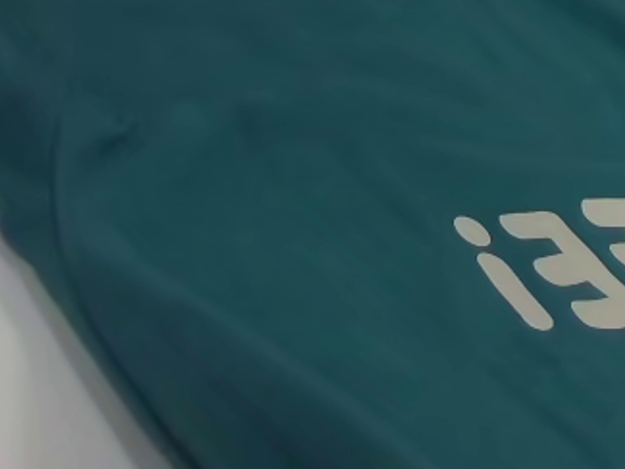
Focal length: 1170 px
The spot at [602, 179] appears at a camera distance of 16.8 inches.
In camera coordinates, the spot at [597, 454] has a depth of 12.1 inches.
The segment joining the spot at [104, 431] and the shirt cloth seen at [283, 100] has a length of 6.1 inches.
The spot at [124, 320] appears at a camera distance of 11.0 inches.
